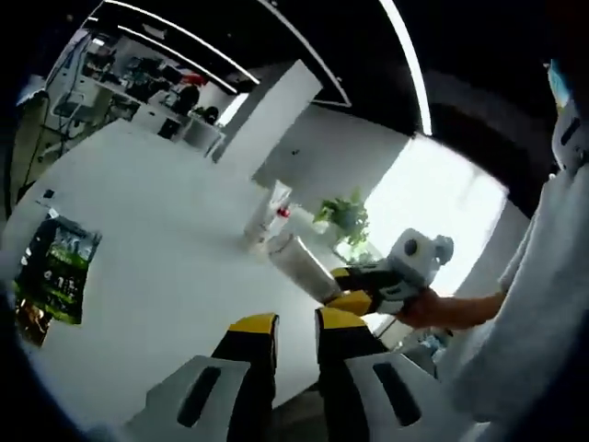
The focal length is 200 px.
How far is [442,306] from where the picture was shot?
0.695 ft

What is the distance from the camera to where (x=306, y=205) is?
124.22 inches

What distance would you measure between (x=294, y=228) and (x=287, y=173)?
2.758 meters

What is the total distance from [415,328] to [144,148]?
2.996ft

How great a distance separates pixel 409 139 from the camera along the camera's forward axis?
8.296 ft

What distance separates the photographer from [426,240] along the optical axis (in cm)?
21.0

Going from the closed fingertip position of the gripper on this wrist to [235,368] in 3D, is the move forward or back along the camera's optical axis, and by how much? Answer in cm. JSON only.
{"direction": "back", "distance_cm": 6.9}

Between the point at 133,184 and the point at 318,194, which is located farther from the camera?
the point at 318,194

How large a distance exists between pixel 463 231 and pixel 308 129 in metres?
3.266

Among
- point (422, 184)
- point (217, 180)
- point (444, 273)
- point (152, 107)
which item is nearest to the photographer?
point (217, 180)

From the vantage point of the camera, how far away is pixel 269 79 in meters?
2.573

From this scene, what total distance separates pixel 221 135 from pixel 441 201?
281.0cm

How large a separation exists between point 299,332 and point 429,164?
2.926 meters

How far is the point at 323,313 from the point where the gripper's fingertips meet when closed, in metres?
0.031

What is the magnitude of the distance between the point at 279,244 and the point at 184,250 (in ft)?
0.817

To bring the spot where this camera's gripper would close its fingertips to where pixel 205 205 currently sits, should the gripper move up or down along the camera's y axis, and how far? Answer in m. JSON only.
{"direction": "up", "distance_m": 0.094}

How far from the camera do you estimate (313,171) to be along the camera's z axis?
3271 millimetres

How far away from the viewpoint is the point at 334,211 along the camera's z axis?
122.2 centimetres

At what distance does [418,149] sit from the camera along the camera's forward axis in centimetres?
243.2

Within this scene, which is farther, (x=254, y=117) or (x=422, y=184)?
(x=254, y=117)

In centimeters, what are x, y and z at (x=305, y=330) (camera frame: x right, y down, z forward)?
(1.3, 21.3, 34.0)

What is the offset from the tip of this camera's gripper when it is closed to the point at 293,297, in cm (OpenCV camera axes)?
(-0.9, 12.4, 29.6)

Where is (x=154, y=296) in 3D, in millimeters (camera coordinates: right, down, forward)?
(-185, 96, 186)

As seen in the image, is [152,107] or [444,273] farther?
[444,273]

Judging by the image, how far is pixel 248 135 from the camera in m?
2.688

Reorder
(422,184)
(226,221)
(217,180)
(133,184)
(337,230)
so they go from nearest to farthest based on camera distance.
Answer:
(133,184)
(226,221)
(217,180)
(337,230)
(422,184)

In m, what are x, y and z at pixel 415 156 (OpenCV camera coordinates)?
(1.760, -0.975, 2.437)
